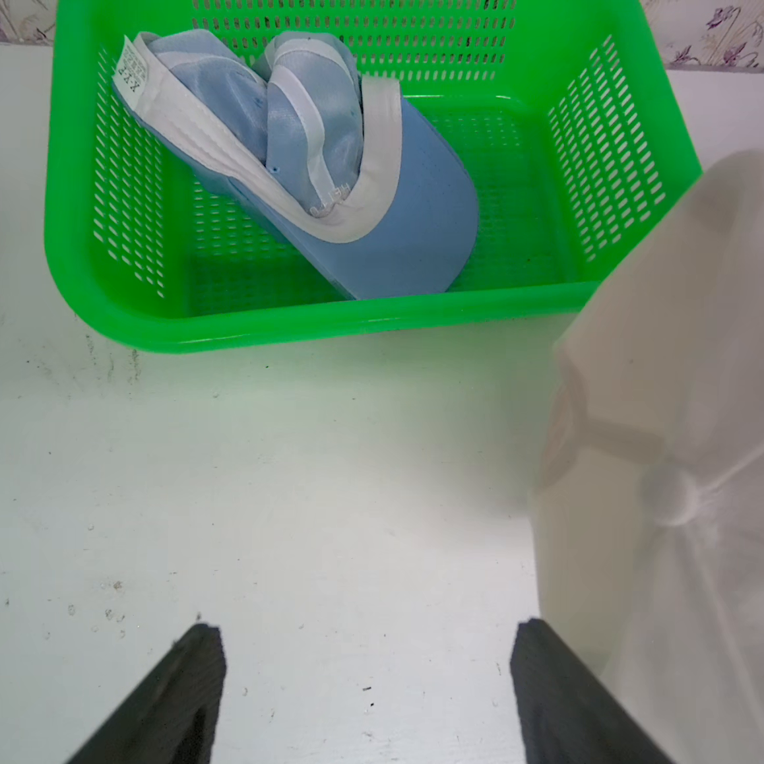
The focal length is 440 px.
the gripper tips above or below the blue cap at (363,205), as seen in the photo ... below
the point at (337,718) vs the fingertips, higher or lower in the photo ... lower
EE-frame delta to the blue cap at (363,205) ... 1 centimetre to the left, 5 centimetres up, 30 centimetres forward
